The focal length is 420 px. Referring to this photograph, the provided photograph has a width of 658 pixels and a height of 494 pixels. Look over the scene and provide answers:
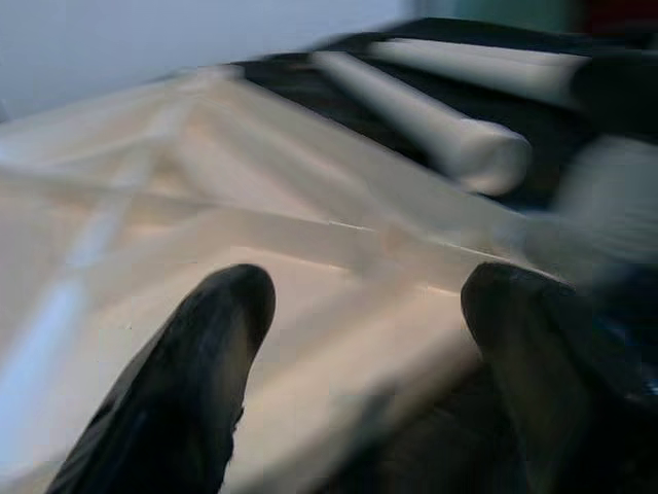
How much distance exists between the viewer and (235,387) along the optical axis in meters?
0.08

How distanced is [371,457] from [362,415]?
0.64 inches

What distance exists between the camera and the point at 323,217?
0.28 meters

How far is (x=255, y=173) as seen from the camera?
0.35m

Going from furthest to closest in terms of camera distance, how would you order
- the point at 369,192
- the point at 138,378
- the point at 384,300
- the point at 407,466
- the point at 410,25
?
the point at 410,25, the point at 369,192, the point at 384,300, the point at 407,466, the point at 138,378

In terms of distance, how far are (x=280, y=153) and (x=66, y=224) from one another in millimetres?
173

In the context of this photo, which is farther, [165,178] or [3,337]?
[165,178]

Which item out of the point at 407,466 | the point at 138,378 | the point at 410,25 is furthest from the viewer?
the point at 410,25

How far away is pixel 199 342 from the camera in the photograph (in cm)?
6.7

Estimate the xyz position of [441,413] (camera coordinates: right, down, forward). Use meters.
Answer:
(0.047, 0.072, 0.177)

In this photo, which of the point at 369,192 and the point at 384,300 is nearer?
the point at 384,300

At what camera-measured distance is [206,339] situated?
68mm

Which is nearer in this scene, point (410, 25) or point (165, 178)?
point (165, 178)

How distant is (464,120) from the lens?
12.65 inches

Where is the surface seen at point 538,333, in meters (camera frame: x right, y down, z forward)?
(0.036, 0.015, 0.072)

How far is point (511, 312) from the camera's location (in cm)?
8.2

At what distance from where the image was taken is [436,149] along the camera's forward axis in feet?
1.10

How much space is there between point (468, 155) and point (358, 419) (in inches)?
8.67

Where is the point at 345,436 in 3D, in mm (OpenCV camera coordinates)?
(6, 78, 168)

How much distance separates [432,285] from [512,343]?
137mm

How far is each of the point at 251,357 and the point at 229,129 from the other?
1.201 ft

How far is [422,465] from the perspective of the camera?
16.2cm
